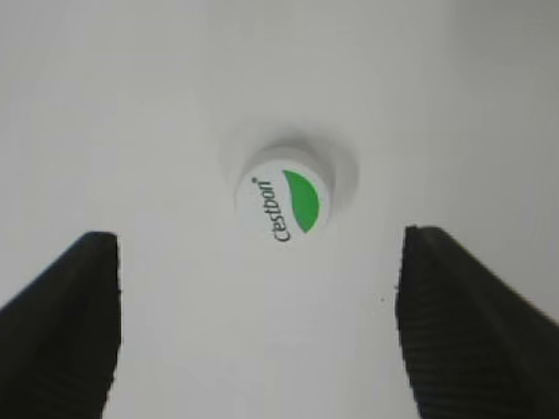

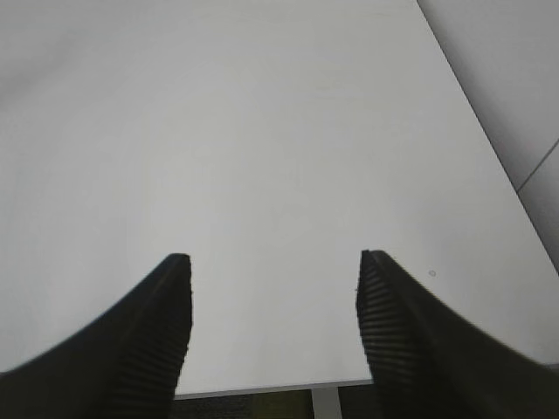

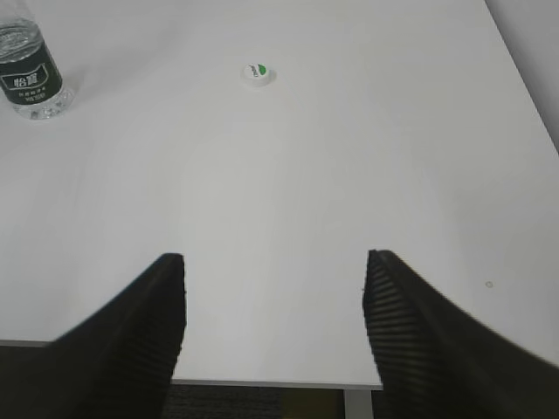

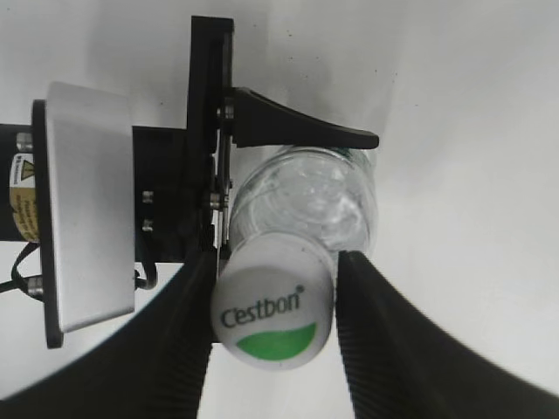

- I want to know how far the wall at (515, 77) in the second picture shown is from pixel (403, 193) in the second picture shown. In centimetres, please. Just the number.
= 18.7
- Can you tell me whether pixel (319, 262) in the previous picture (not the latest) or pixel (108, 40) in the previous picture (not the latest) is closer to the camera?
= pixel (319, 262) in the previous picture (not the latest)
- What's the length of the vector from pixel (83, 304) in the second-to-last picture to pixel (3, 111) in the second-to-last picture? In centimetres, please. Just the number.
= 27.4
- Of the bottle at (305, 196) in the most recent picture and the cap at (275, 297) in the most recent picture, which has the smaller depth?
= cap
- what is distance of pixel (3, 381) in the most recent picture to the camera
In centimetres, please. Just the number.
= 38.9
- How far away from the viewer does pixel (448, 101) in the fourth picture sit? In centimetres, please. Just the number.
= 25.0
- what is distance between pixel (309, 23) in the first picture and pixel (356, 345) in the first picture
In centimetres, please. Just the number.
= 10.8
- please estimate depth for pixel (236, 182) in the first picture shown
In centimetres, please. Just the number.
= 20.9
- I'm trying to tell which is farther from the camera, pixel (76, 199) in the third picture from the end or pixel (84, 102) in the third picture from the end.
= pixel (84, 102) in the third picture from the end
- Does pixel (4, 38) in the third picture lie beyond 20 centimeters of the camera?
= yes
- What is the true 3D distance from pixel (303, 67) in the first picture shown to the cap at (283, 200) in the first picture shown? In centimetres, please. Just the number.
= 4.1
